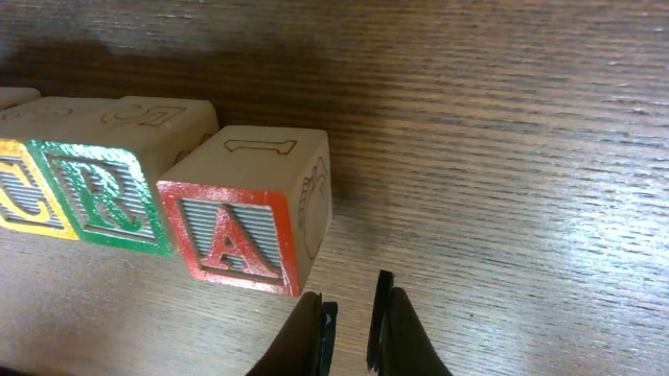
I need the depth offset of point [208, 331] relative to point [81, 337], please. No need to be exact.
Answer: -42 mm
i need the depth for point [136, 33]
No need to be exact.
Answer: 89 mm
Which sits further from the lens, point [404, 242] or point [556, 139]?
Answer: Point [404, 242]
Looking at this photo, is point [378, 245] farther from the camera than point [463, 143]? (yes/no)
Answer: Yes
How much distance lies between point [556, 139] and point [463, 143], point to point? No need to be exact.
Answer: 20 mm
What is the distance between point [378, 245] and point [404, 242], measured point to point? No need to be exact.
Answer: 8 mm
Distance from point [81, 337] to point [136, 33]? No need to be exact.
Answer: 200 mm
